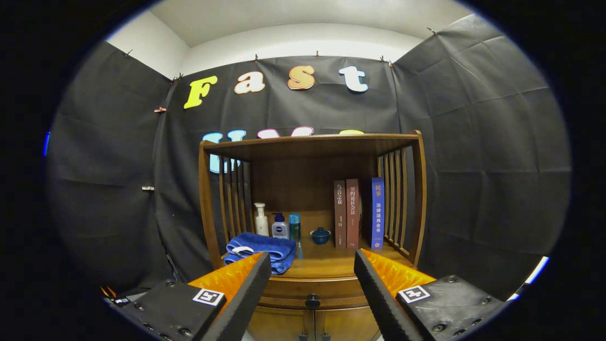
[request] Tell me which of point (357, 300) and point (339, 219) is more distant from the lens.
[reply] Point (339, 219).
[request] Report the depth value at point (306, 143).
[reply] 0.447 metres.
[request] If I'm looking through this camera, how far away is point (331, 57)?
[reply] 1.236 metres.
[request] I'd like the distance from the camera to point (415, 292).
[reply] 0.054 metres.
